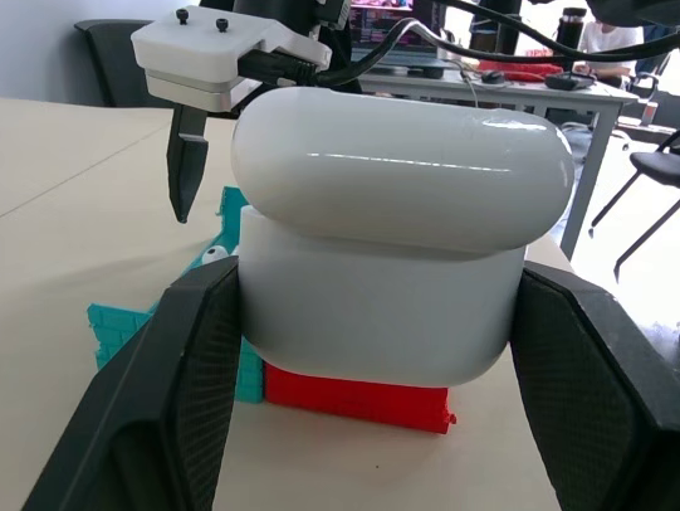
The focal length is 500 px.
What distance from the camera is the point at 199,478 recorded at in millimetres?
69

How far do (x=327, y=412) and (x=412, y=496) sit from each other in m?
0.053

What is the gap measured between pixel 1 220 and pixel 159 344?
1.376ft

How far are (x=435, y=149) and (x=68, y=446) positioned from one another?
63 millimetres

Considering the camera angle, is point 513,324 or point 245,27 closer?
point 513,324

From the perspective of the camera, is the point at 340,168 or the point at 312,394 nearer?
the point at 340,168

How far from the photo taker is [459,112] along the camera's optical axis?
3.12 inches

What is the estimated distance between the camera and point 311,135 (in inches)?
2.96

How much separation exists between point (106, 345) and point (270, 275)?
7.07 inches

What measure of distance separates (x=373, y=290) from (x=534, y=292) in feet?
0.092

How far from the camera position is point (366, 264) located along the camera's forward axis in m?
0.085

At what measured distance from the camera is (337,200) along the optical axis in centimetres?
7.6

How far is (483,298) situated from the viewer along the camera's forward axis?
87mm

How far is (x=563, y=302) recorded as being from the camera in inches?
3.03

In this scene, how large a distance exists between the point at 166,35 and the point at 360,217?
0.605ft

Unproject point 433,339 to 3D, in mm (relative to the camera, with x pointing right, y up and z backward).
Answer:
(16, -15, -88)

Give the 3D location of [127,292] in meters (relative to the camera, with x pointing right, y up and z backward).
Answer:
(-0.136, -0.024, -0.317)

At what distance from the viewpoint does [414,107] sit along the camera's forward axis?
7.9 cm

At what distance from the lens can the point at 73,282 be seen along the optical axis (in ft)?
1.065

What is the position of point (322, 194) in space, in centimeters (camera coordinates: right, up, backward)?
(-0.3, 0.9, -7.6)

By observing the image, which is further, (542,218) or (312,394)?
(312,394)
